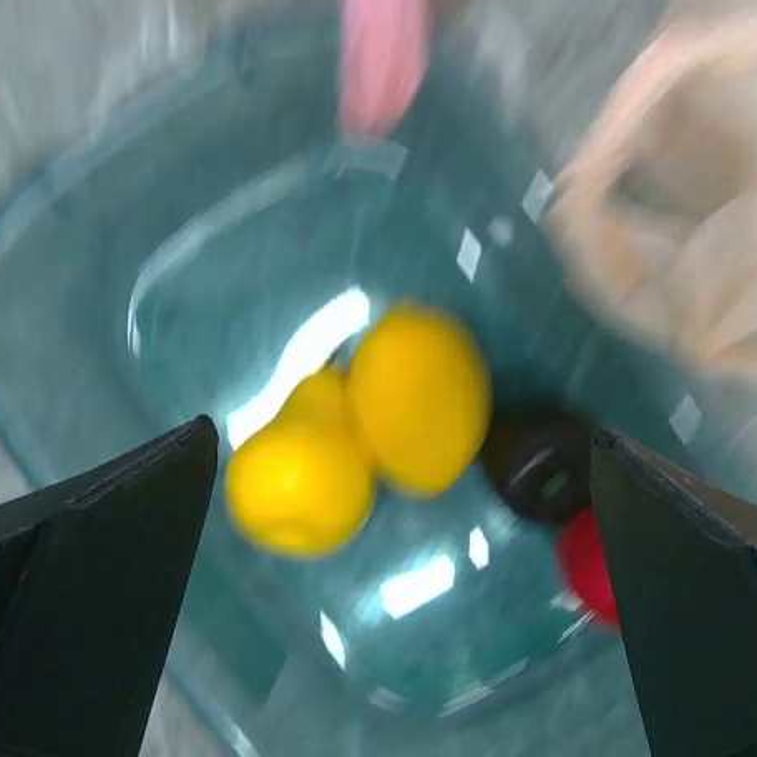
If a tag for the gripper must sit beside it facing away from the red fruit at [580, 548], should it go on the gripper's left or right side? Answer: Left
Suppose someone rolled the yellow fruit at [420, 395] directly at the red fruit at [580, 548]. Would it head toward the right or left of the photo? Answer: Right
